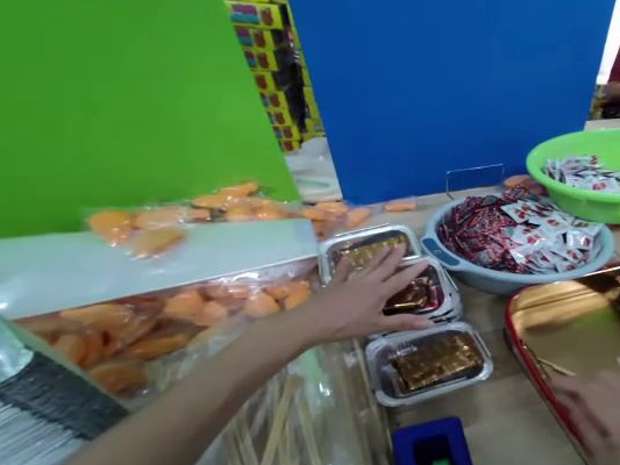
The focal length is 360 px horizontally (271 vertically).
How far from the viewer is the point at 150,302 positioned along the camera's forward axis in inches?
24.48

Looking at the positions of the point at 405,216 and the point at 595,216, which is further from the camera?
the point at 405,216

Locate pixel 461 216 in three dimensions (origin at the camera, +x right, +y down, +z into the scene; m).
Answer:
(0.238, -0.033, 0.566)

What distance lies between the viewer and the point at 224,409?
0.31 metres

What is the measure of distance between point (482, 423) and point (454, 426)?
0.07 m

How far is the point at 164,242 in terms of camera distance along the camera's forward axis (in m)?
0.60

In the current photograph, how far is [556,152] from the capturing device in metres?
0.55

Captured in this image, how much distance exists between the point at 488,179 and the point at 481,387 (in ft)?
2.01

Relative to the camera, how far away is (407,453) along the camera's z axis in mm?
301

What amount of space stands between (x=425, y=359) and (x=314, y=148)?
0.65 metres

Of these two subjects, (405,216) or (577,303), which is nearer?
(577,303)

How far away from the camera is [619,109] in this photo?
1362 millimetres

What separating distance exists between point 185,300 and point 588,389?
19.60 inches

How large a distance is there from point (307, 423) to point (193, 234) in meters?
0.37

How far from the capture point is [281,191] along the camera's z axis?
0.81 m

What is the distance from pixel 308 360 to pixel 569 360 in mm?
307

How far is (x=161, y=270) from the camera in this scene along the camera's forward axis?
596 millimetres

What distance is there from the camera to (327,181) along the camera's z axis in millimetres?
837

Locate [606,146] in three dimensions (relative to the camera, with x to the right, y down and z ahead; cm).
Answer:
(52.5, -21.5, 52.4)

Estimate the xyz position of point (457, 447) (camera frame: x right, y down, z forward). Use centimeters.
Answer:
(11.9, 24.1, 29.4)
